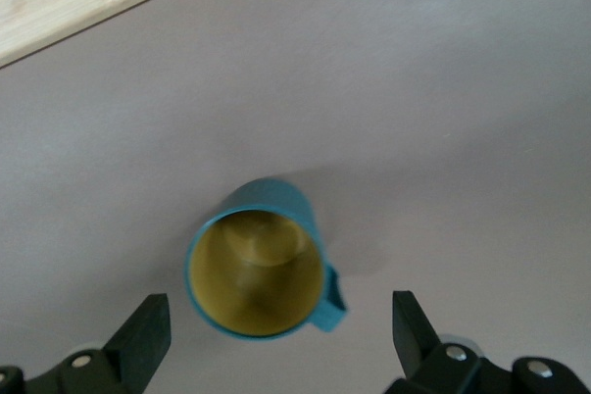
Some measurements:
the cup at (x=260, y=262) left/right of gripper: left
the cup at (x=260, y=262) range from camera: 30.8 centimeters
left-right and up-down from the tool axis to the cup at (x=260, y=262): 2.5 centimeters left, 3.9 centimeters down
